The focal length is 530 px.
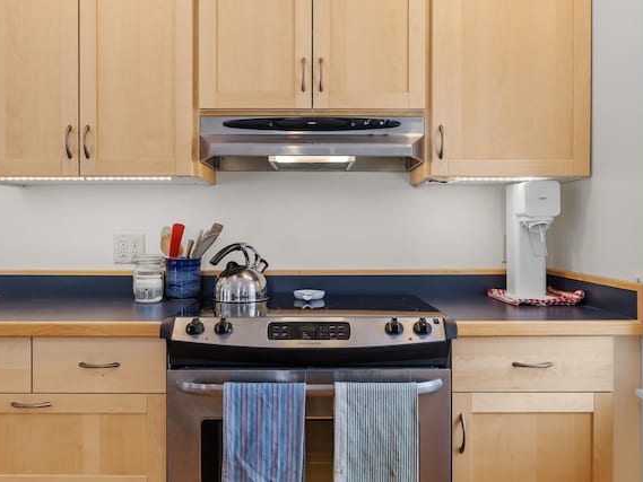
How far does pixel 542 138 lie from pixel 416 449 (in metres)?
1.08

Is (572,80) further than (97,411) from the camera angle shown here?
Yes

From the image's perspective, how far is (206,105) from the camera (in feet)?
5.84

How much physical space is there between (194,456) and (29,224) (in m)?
1.24

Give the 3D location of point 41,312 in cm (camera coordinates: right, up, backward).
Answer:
(-89, -23, -168)

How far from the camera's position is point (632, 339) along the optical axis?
155cm

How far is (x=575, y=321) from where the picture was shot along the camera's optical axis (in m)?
1.54

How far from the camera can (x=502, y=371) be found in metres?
1.52

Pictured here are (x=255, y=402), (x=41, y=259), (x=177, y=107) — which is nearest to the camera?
(x=255, y=402)

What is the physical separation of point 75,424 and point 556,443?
4.50ft

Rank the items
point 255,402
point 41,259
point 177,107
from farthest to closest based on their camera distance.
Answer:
point 41,259 → point 177,107 → point 255,402

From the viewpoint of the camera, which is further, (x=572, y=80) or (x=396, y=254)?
(x=396, y=254)

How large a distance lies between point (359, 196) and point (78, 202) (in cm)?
113

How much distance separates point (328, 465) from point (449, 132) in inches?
44.1

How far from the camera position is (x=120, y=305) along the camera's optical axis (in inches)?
71.9

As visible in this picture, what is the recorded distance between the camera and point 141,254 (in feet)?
6.94

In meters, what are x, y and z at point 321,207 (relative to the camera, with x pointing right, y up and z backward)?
(0.00, 0.14, -2.15)

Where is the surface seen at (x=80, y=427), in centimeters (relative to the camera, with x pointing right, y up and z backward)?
(-69, -53, -151)

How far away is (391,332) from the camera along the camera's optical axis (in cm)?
150

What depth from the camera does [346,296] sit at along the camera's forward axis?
2.08 meters

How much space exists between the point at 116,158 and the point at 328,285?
0.91 m

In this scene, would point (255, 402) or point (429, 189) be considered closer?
point (255, 402)

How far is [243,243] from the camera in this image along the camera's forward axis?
6.67 ft
